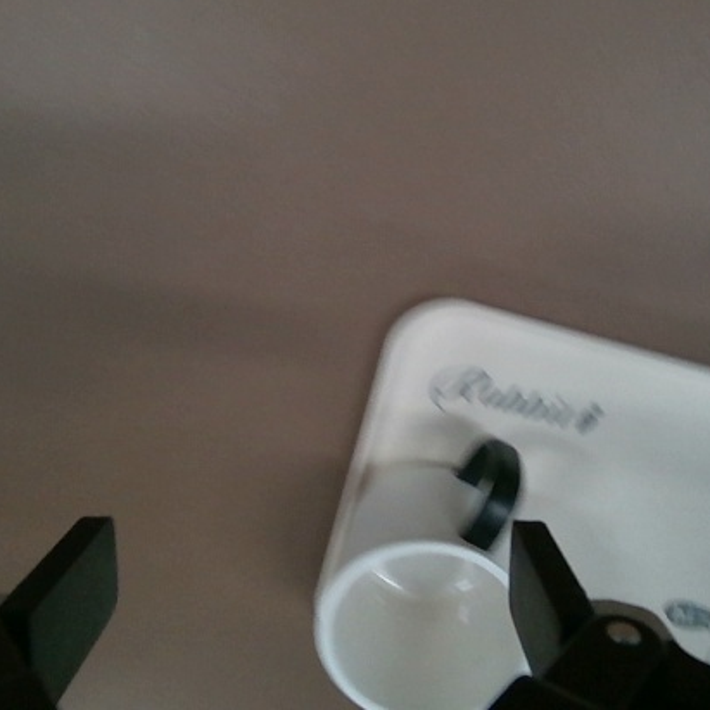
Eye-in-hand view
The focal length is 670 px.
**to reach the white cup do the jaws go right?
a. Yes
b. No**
a.

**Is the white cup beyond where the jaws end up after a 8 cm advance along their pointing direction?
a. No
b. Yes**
b.

